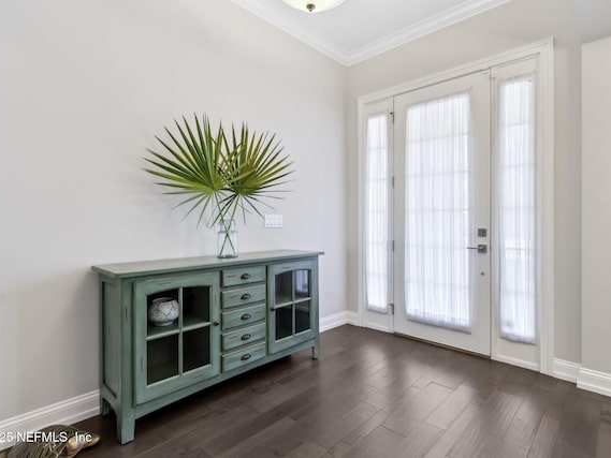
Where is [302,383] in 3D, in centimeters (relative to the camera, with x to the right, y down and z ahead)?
(-2, 115, 243)

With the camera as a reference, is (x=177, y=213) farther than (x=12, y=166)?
Yes

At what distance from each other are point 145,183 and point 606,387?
3464mm

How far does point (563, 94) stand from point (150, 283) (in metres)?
3.15

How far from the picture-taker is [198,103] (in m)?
2.56

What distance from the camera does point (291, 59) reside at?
129 inches

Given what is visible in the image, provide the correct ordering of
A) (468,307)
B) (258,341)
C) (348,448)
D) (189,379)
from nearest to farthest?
(348,448) < (189,379) < (258,341) < (468,307)

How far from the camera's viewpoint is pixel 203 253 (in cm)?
260

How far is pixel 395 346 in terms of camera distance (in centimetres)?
311

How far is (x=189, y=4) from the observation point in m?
2.50

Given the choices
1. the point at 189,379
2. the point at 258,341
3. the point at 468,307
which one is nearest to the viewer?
the point at 189,379

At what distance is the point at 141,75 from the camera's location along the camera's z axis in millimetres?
2270

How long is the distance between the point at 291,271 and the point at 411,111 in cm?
203

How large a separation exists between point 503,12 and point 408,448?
11.0 ft

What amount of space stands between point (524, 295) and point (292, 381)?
1969 mm

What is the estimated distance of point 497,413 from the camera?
6.48 ft

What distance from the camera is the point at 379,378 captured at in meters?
2.48

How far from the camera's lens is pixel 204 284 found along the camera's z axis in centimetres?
211

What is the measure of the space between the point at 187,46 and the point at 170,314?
77.6 inches

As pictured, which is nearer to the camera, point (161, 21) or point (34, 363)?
point (34, 363)

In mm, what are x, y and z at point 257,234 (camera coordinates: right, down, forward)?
(-436, 49, 2980)

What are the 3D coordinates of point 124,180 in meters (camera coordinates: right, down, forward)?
(-1.20, -0.32, 2.20)

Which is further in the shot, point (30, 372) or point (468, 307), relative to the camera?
point (468, 307)
